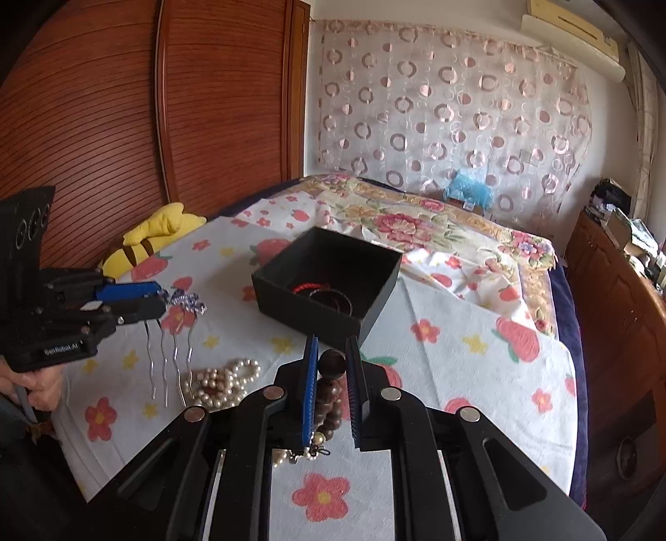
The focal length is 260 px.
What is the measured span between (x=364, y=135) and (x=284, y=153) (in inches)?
37.59

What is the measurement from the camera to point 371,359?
0.822 ft

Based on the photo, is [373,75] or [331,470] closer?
[331,470]

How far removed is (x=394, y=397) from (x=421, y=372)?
185 mm

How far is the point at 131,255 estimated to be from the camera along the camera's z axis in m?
0.517

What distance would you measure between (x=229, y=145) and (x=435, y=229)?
99.3cm

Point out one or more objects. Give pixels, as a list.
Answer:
- pearl necklace (220, 380)
- comb (182, 306)
- dark bangle (328, 295)
- dark wooden bead bracelet (331, 366)

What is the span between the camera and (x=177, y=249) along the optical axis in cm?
39.7

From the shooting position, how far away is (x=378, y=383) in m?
0.088

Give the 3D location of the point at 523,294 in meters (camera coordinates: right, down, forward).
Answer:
(0.708, 0.053, 0.756)

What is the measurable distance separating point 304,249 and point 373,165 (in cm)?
195.0

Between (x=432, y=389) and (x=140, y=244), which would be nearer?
(x=432, y=389)

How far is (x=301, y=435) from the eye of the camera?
0.065 m

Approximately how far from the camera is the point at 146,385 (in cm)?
20.1

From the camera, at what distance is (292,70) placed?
99.9 centimetres

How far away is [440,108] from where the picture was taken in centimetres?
146.8

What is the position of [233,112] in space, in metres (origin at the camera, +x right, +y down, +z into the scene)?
(-0.424, -0.724, 0.868)

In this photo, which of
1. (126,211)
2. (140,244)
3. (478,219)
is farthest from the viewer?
(478,219)
